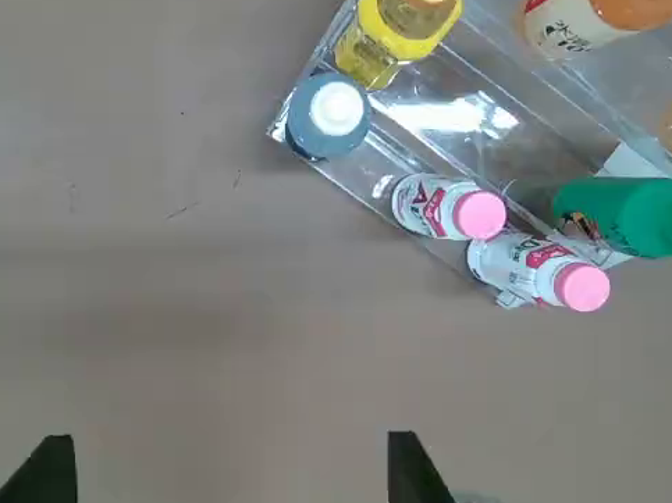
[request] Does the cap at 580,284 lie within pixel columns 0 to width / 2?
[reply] No.
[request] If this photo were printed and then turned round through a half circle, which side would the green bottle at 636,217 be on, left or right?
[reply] Left.
